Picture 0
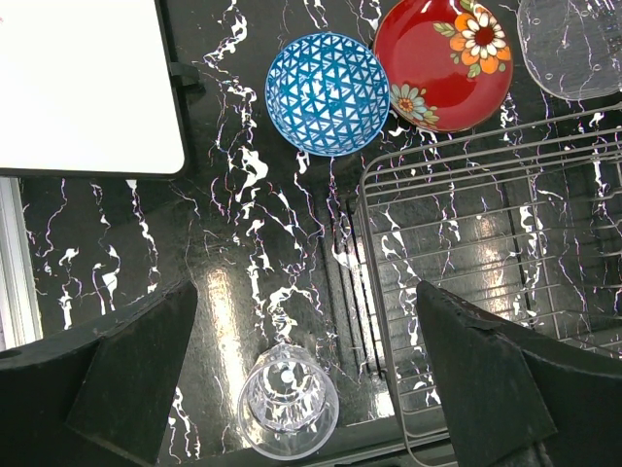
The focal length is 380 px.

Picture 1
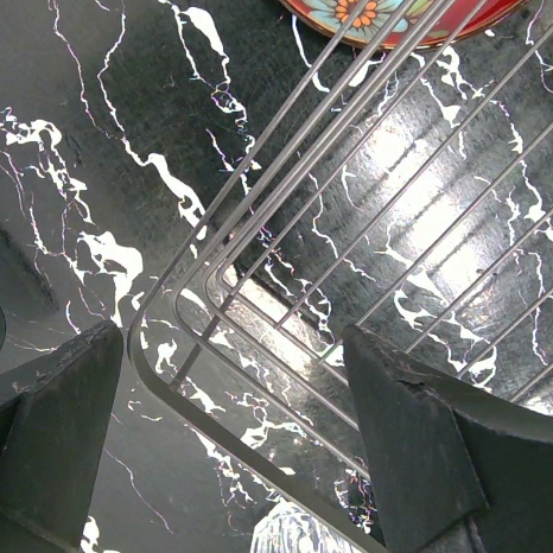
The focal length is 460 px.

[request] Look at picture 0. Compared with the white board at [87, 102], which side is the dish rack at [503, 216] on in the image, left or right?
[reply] Right.
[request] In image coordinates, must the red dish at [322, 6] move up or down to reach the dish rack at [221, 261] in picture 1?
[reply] Down.
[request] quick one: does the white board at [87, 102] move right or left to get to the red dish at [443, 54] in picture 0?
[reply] Right.
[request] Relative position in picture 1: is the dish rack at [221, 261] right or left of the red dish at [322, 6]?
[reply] Left.
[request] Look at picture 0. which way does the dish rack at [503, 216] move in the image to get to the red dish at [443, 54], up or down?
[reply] Up.
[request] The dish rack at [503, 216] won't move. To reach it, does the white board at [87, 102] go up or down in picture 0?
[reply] Down.
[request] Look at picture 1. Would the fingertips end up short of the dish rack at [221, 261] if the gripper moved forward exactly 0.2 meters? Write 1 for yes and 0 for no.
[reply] 0
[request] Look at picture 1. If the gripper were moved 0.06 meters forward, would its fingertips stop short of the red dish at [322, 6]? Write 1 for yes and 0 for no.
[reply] 1
